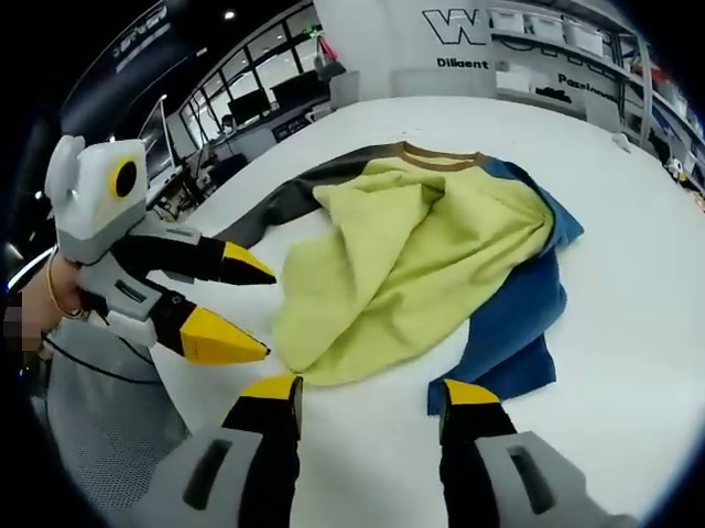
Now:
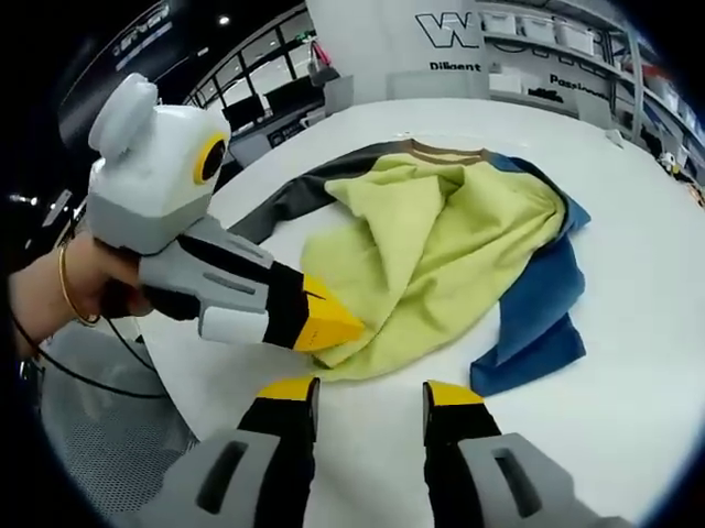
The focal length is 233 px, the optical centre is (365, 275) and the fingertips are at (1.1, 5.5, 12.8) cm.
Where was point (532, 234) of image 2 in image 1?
[514, 249]
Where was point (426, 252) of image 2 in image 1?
[398, 264]
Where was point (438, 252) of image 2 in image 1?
[411, 265]
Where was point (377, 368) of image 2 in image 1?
[341, 377]
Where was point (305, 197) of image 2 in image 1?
[296, 201]
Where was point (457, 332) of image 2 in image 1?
[422, 348]
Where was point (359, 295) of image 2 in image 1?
[326, 305]
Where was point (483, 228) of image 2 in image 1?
[461, 240]
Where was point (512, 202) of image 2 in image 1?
[494, 214]
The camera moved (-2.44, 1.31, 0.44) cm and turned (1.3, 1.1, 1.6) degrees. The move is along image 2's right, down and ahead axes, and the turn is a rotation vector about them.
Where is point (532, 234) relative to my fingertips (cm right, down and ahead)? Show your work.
Same point in image 1: (514, 249)
Lens distortion: too large to triangulate
Depth: about 15.4 cm
Right of the camera: about 13.8 cm
Down from the camera: about -3.4 cm
Offset = (right, down, depth) - fingertips = (13.8, -3.4, 15.4) - (1.1, 5.5, 12.8) = (12.7, -8.9, 2.6) cm
Would the fingertips close on that exact spot? no
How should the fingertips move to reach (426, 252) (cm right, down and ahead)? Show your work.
Same point in image 1: (398, 264)
Lens distortion: small
Without the rotation = (398, 264) rotated by (-1.3, -1.1, -1.6) degrees = (393, 268)
Disparity in x = 393 - 426 = -33 px
Pixels from centre = 393 - 365 = 28 px
Depth = (focal length * move right - pixels from centre * move ahead) / disparity = (233 * (-2.44) - 28 * 0.44) / (-33) = (-568.52 - 12.32) / (-33) = -580.84 / (-33) = 17.6 cm
Right of the camera: about 4.8 cm
Down from the camera: about -1.8 cm
Offset = (right, down, depth) - fingertips = (4.8, -1.8, 17.6) - (1.1, 5.5, 12.8) = (3.7, -7.3, 4.8) cm
Would the fingertips close on that exact spot? no
